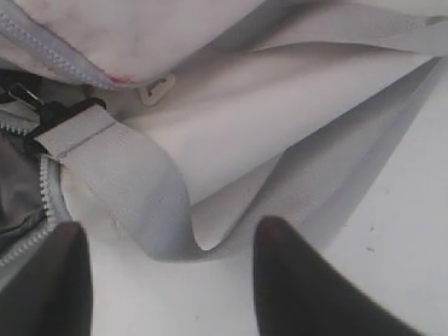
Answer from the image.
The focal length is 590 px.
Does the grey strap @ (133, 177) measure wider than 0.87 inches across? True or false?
True
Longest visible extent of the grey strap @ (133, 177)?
4 inches
